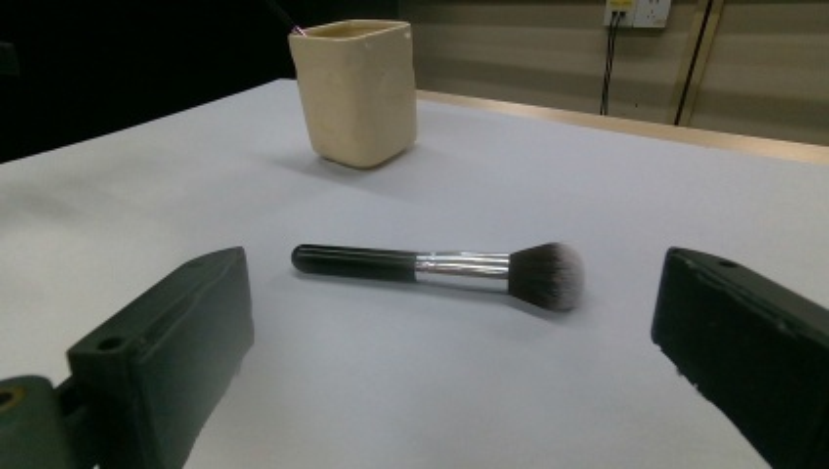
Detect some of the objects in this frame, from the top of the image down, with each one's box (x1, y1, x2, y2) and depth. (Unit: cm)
beige ceramic cup: [289, 20, 416, 168], 32.3 cm
black makeup brush: [291, 242, 583, 311], 21.0 cm

